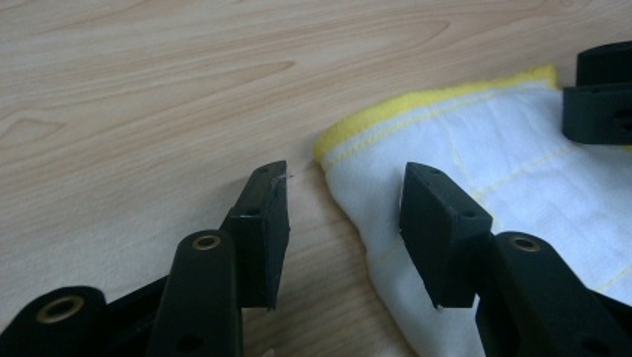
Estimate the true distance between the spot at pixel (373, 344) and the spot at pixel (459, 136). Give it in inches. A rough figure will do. 3 in
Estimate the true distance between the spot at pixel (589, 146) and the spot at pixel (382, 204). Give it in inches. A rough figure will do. 4 in
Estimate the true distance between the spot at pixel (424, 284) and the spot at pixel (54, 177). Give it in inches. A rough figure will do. 5 in
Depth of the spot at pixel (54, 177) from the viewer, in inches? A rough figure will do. 4 in
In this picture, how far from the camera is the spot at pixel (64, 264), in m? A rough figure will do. 0.09 m
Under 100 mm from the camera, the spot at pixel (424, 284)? Yep
